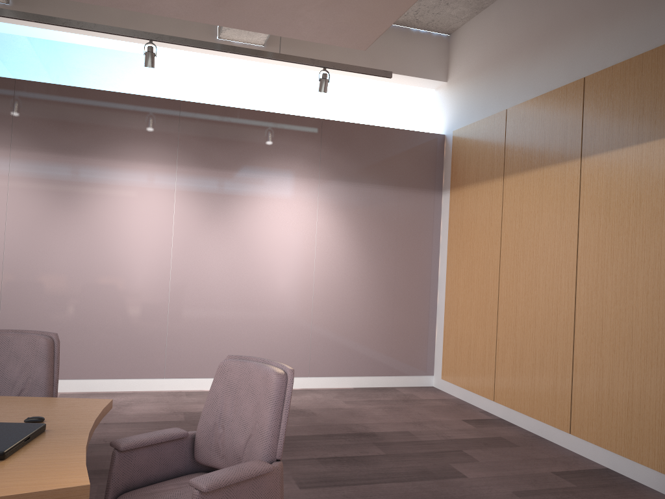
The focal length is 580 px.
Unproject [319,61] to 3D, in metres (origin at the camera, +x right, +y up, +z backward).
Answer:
(-0.11, 1.69, -5.18)

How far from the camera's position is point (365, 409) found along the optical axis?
5654mm

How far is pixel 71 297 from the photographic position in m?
5.72

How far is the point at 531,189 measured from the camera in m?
5.31

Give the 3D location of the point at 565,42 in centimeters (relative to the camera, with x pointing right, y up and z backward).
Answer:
(202, 179, -498)

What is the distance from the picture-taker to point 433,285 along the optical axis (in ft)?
22.7

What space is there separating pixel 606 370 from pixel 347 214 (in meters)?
3.23

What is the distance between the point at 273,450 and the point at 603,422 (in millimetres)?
3061

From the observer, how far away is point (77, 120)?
5753 mm

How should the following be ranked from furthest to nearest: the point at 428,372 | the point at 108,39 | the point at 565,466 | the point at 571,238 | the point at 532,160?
the point at 428,372 > the point at 108,39 > the point at 532,160 > the point at 571,238 > the point at 565,466

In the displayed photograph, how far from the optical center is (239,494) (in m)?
2.13

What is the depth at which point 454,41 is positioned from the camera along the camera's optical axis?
688cm

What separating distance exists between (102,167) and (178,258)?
118 centimetres

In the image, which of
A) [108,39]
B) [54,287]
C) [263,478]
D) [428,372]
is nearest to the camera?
[263,478]

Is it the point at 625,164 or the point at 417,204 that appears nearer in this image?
the point at 625,164

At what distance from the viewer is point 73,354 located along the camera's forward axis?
572 centimetres

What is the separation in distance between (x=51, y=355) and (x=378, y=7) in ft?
9.49

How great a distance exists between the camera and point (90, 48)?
6.10 m

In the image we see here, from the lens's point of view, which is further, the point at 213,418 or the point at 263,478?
the point at 213,418

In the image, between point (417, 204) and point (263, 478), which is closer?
point (263, 478)

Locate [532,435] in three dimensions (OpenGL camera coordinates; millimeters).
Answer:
(1746, -1621, -5018)

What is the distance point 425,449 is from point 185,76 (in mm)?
4609

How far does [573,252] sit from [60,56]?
17.7 feet
